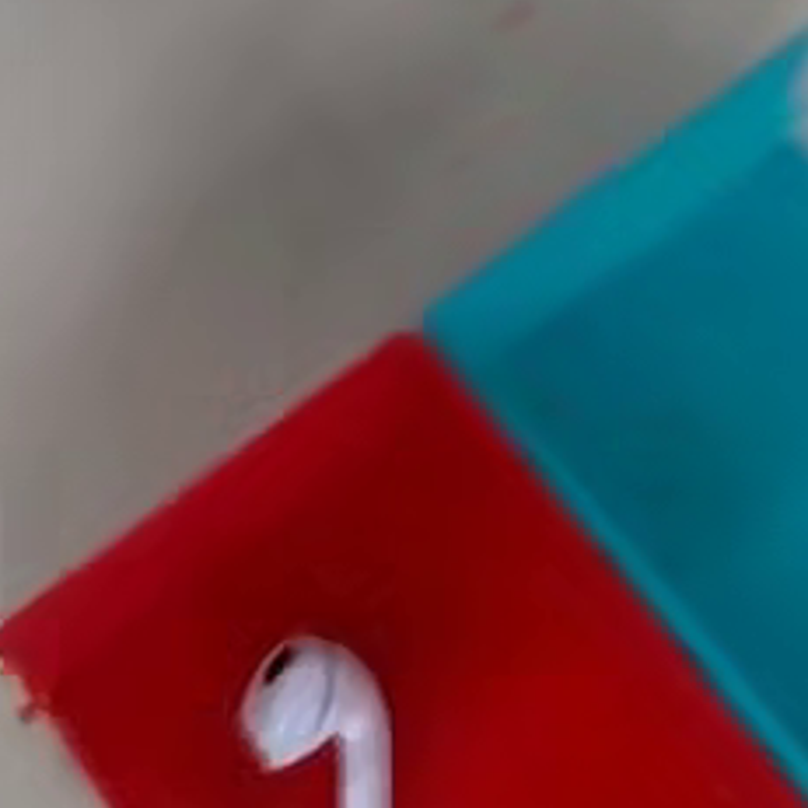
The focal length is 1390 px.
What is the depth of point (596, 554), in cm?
19.9
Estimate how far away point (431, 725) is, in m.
0.196
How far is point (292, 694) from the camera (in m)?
0.184
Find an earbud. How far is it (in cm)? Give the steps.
Pixel: (313, 694)
Edge pixels: (263, 657), (390, 807)
Apparent span = sqrt((390 - 263)^2 + (807 - 657)^2) = 197 px
Physical span ≈ 2.7 cm
Distance = focal length * physical span / apparent span = 1390 * 2.7 / 197 = 19.1 cm
